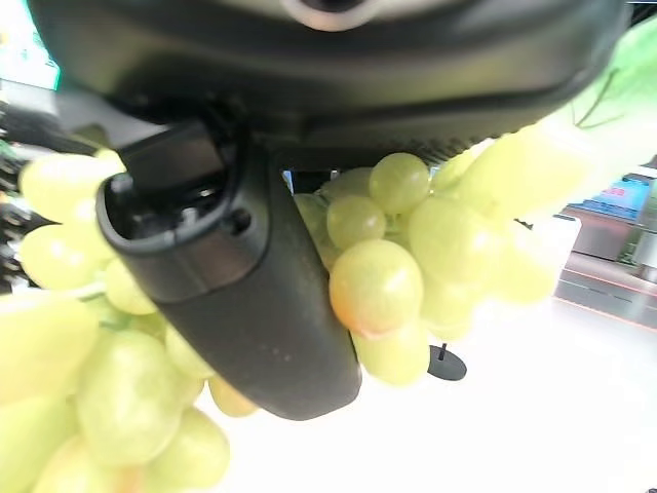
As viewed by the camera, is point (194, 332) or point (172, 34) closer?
point (172, 34)

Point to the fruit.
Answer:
(380, 278)

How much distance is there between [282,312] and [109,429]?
0.055 m

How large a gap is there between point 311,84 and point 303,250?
0.102 ft

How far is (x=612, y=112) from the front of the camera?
0.256 feet

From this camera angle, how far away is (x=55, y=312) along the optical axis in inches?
2.82

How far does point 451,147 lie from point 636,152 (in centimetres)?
6.3

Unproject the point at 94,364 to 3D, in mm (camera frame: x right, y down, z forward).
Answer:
(-60, 28, 78)

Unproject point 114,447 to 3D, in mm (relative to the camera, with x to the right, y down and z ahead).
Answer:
(-53, 48, 75)

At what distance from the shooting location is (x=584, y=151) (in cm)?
7.3

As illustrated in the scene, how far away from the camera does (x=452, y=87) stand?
46mm

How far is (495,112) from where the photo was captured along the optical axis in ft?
0.168

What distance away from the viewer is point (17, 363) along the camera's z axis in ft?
0.212

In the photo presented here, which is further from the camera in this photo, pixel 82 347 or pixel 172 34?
pixel 82 347

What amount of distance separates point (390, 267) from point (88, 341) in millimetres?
78

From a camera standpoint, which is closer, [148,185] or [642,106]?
[148,185]

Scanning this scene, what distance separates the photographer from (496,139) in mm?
67

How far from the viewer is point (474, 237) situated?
0.073 meters
